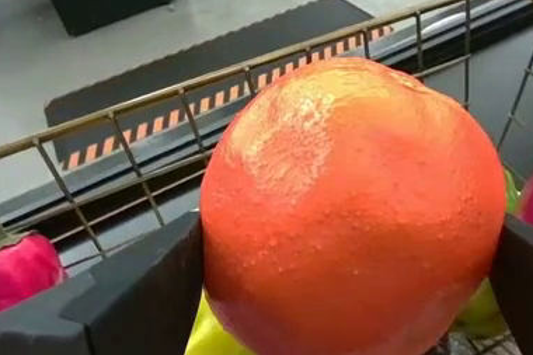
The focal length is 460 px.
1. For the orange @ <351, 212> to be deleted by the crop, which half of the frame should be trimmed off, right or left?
right
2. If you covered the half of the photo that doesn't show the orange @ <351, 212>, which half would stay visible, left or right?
right
